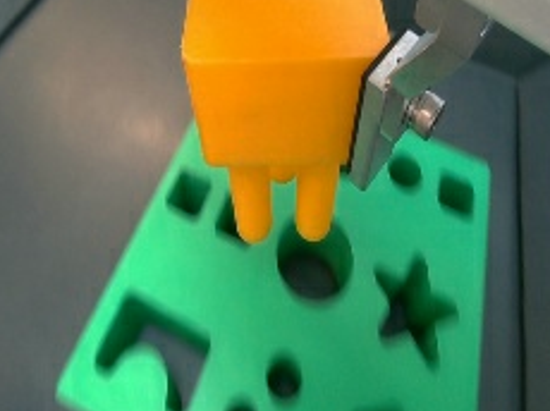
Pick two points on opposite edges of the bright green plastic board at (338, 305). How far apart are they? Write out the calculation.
Real size: about 24.4 cm
Opposite edges: (101, 301), (481, 309)
Size in the image = sqrt((481 - 101)^2 + (309 - 301)^2) = 380 px
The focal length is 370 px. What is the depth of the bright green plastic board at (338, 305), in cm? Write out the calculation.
Depth = focal length * real size / size in the image = 370 * 24.4 / 380 = 23.8 cm
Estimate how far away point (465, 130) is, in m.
0.371
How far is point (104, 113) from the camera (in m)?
0.361
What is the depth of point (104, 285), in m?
0.288
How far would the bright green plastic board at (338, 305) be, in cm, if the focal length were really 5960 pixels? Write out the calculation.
Depth = focal length * real size / size in the image = 5960 * 24.4 / 380 = 382.7 cm
